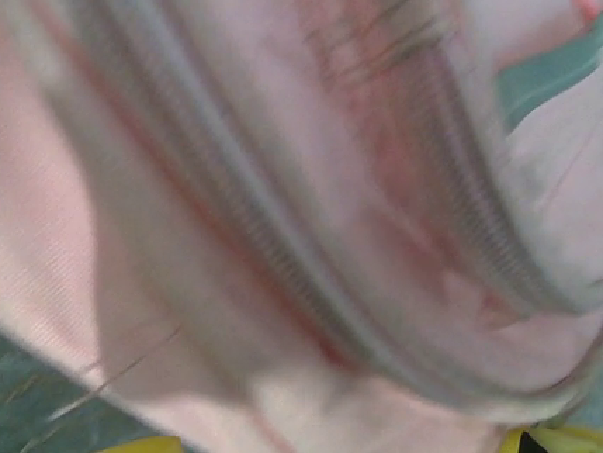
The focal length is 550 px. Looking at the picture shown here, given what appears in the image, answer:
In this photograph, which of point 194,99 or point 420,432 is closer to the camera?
point 194,99

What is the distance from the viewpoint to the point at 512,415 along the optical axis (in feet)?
0.38

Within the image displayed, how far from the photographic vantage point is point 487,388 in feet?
0.37

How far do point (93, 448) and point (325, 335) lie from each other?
0.320 feet

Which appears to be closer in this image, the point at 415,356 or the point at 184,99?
the point at 184,99

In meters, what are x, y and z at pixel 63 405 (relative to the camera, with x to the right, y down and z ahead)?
(-0.066, 0.050, 0.157)

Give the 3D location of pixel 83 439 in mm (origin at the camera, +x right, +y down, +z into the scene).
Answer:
(-62, 61, 159)

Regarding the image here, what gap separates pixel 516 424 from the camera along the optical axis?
0.12 m

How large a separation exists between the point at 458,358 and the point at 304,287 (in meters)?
0.04

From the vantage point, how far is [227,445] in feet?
0.37

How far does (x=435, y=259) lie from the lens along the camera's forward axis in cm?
10.8

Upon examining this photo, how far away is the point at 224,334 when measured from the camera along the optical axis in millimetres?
99

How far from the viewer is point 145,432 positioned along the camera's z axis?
0.559 feet

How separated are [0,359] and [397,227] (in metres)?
0.11

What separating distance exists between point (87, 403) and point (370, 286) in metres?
0.10

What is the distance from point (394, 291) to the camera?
104 mm

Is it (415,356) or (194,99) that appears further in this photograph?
(415,356)

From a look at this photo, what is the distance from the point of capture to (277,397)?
10.4cm

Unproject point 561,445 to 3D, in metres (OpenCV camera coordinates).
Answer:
(0.039, 0.032, 0.077)
